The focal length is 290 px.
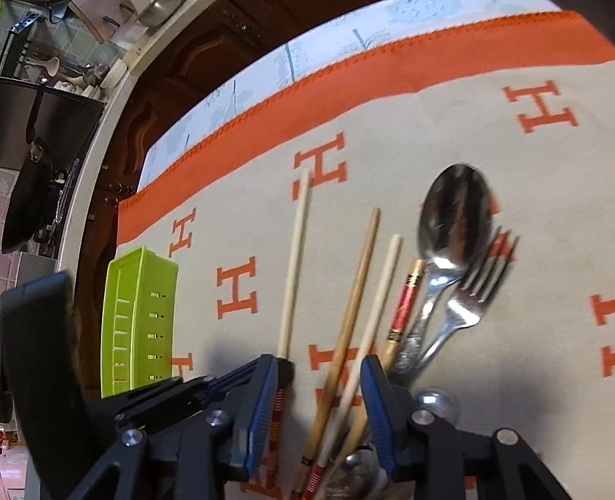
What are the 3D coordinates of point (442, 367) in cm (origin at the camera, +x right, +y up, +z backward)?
(7.1, -6.0, -13.1)

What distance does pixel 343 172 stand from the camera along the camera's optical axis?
200mm

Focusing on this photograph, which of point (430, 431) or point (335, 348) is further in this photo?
point (335, 348)

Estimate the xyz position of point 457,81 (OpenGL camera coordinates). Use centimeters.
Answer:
(10.8, 12.9, -16.9)

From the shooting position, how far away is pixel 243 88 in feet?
1.095

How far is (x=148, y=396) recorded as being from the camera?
0.137 meters

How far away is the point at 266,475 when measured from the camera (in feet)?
0.541

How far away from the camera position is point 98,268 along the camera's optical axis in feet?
1.511

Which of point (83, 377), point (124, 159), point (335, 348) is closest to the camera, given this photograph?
point (335, 348)

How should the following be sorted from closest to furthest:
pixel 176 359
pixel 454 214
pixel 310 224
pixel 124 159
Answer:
pixel 454 214 < pixel 310 224 < pixel 176 359 < pixel 124 159

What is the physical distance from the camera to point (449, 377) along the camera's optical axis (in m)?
0.127

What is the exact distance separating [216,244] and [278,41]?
67.8cm

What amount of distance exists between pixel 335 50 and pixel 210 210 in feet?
0.706

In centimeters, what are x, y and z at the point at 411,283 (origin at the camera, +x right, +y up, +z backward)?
(5.5, -1.7, -14.7)

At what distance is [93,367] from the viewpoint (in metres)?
0.387

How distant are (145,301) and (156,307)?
15 millimetres

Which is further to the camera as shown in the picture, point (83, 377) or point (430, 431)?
point (83, 377)

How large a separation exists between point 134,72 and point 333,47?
2.256ft

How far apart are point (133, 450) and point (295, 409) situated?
133 millimetres

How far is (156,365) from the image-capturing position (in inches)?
9.41

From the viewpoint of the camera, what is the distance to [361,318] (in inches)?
6.46

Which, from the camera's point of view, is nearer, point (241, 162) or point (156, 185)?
point (241, 162)
